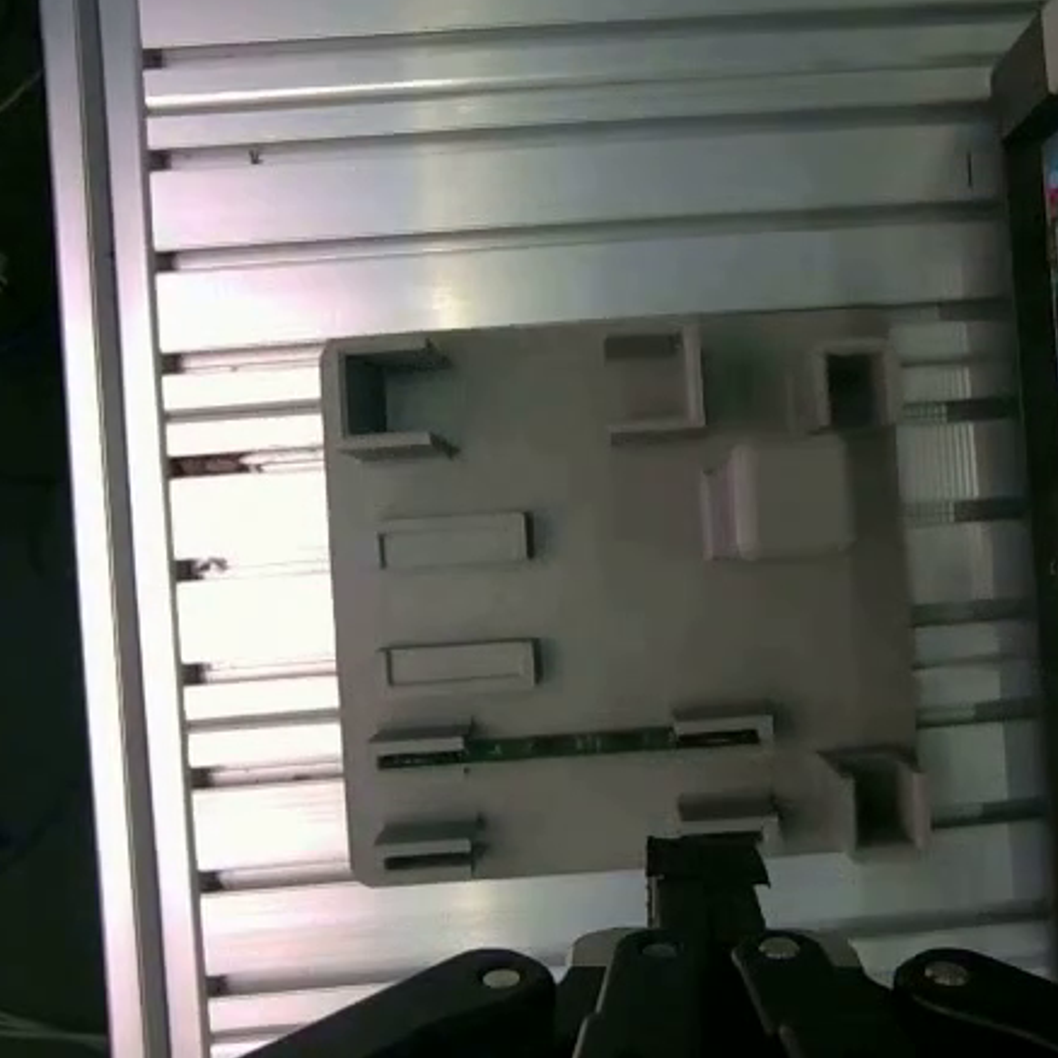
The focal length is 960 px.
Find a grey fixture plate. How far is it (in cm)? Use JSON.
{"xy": [576, 440], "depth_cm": 36.0}
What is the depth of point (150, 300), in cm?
36.3
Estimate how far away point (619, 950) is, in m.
0.115
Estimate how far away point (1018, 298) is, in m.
0.357
